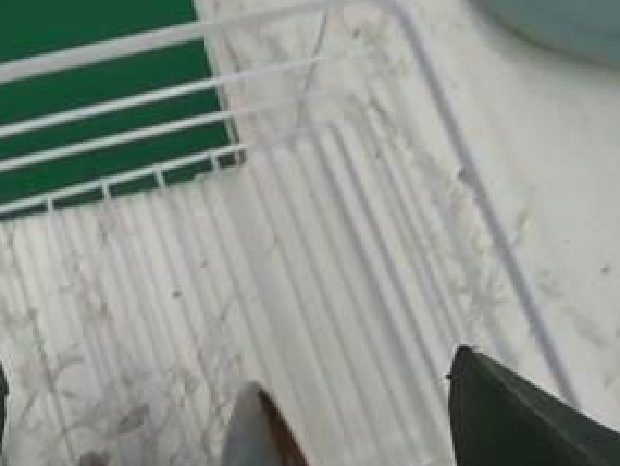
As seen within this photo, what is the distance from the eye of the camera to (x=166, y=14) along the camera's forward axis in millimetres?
476

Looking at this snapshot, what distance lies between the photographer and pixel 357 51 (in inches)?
20.80

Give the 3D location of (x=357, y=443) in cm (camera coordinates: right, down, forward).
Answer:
(2.4, 10.8, 43.9)

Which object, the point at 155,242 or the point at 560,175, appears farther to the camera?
the point at 560,175

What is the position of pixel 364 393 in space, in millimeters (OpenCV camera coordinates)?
(28, 84, 450)

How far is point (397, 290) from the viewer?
47.3cm

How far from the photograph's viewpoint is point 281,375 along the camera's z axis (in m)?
0.444

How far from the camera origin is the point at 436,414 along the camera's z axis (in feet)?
1.487

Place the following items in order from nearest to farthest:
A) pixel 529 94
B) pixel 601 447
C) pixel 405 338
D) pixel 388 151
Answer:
1. pixel 601 447
2. pixel 405 338
3. pixel 388 151
4. pixel 529 94

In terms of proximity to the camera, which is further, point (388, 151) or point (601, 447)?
point (388, 151)

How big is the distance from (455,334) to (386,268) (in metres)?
0.052

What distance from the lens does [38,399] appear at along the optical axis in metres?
0.412

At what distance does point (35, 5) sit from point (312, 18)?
0.547 ft

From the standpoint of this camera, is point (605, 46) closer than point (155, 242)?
No

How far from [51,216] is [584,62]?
33.6 cm

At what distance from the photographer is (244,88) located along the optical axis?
1.647ft

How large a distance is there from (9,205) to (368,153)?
0.672 ft

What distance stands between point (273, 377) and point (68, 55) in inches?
7.58

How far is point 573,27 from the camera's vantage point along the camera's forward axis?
554 millimetres

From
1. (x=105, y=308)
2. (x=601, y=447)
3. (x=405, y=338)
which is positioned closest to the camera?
(x=601, y=447)

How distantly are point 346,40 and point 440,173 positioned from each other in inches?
3.95

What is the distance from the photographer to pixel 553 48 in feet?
1.764

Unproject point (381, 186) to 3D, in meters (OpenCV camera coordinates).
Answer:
(0.040, -0.026, 0.498)
